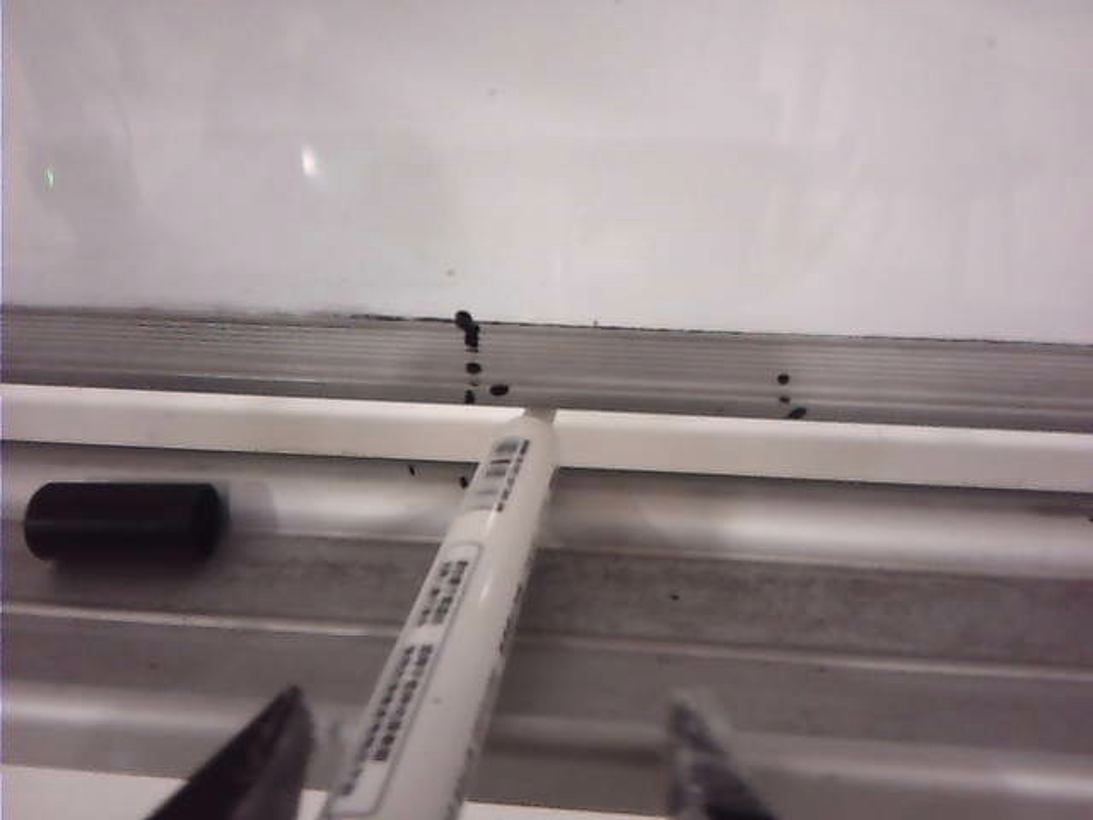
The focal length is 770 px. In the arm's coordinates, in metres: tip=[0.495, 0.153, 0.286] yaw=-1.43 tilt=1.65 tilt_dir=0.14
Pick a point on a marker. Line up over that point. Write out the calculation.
Marker: pixel (456, 632)
Where the gripper would land: (483, 709)
Gap right in the image ≈ -0.005 m
Gap up in the image ≈ 0.009 m
Image right, in the arm's axes = (cos(yaw), sin(yaw)) = (cos(-1.43), sin(-1.43)) = (0.140, -0.990)
Image up, in the arm's axes = (-sin(yaw), cos(yaw)) = (0.990, 0.140)
Move = gap right * image right + gap up * image up = -0.005 * (0.140, -0.990) + 0.009 * (0.990, 0.140) = (0.008, 0.006) m
New position = tip + move = (0.495, 0.153) + (0.008, 0.006) = (0.503, 0.159) m
Distance to move = sqrt(0.008^2 + 0.006^2) = 0.010 m
Lined up before the move (within 0.02 m)? 0.010 < 0.02, so yes
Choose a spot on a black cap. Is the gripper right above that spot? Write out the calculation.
Black cap: pixel (125, 520)
Where the gripper would land: (483, 709)
Gap right in the image ≈ -0.075 m
Gap up in the image ≈ 0.051 m
Image right, in the arm's axes = (cos(yaw), sin(yaw)) = (cos(-1.43), sin(-1.43)) = (0.140, -0.990)
Image up, in the arm's axes = (-sin(yaw), cos(yaw)) = (0.990, 0.140)
Move = gap right * image right + gap up * image up = -0.075 * (0.140, -0.990) + 0.051 * (0.990, 0.140) = (0.040, 0.081) m
New position = tip + move = (0.495, 0.153) + (0.040, 0.081) = (0.535, 0.234) m
Distance to move = sqrt(0.040^2 + 0.081^2) = 0.090 m
Lined up (within 0.02 m)? 0.090 >= 0.02, so no
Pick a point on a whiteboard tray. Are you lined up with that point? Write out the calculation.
Whiteboard tray: pixel (820, 581)
Where the gripper would land: (483, 709)
Gap right in the image ≈ 0.055 m
Gap up in the image ≈ 0.048 m
Image right, in the arm's axes = (cos(yaw), sin(yaw)) = (cos(-1.43), sin(-1.43)) = (0.140, -0.990)
Image up, in the arm's axes = (-sin(yaw), cos(yaw)) = (0.990, 0.140)
Move = gap right * image right + gap up * image up = 0.055 * (0.140, -0.990) + 0.048 * (0.990, 0.140) = (0.055, -0.048) m
New position = tip + move = (0.495, 0.153) + (0.055, -0.048) = (0.550, 0.105) m
Distance to move = sqrt(0.055^2 + (-0.048)^2) = 0.073 m
Lined up (within 0.02 m)? 0.073 >= 0.02, so no
